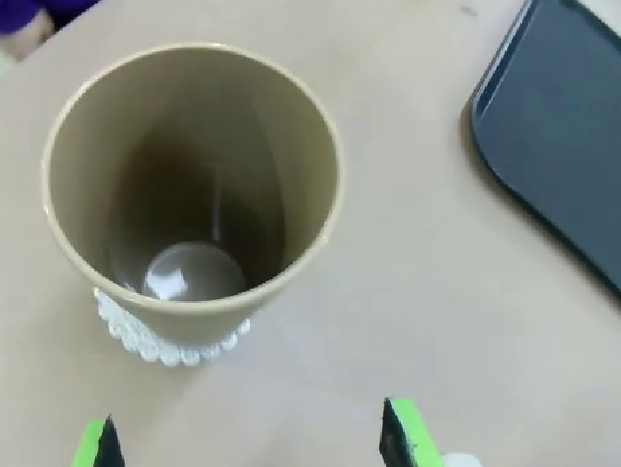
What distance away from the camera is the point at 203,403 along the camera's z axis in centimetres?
24.9

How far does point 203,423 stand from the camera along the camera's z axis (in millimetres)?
246

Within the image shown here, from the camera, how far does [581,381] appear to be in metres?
0.313

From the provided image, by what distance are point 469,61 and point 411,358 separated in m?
0.268

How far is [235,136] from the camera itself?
183mm

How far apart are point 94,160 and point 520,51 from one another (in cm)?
41.1

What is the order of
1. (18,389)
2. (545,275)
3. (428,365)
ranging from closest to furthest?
(18,389)
(428,365)
(545,275)

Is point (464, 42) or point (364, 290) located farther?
point (464, 42)

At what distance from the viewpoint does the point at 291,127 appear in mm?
161

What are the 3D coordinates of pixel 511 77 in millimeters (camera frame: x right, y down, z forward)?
(181, -139, 398)

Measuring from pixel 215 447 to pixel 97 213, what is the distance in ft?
0.478

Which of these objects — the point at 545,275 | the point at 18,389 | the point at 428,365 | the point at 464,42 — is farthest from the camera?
the point at 464,42

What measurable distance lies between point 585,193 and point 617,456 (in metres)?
0.216

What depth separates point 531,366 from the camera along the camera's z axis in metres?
0.307

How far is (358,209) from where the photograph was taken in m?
0.316

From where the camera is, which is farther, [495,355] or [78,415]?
[495,355]

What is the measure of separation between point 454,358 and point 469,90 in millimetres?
223

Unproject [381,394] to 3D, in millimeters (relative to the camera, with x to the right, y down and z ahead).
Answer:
(43, 94, 275)

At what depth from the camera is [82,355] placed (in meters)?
0.242

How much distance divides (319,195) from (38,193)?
20.4cm

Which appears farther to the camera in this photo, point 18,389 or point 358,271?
point 358,271

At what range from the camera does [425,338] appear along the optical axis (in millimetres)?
295

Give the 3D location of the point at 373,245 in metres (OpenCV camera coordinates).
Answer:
(0.040, 0.007, 0.309)
